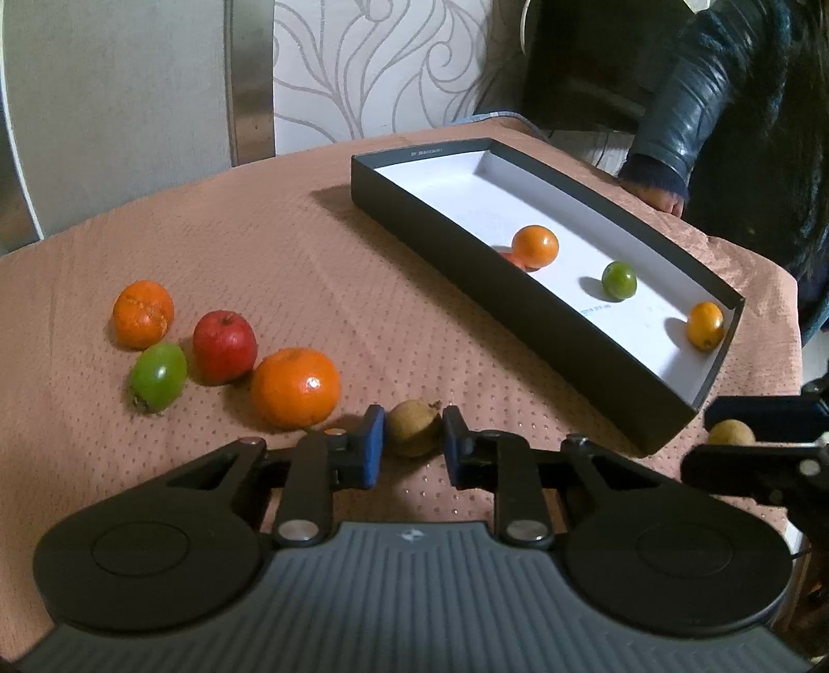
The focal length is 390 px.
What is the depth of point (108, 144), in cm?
30.1
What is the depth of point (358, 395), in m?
0.18
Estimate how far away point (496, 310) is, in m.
0.23
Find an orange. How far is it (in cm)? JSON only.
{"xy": [295, 389], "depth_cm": 14.8}
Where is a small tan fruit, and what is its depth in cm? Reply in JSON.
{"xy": [413, 424], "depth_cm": 14.7}
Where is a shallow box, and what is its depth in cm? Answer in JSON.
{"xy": [456, 199], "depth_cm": 34.4}
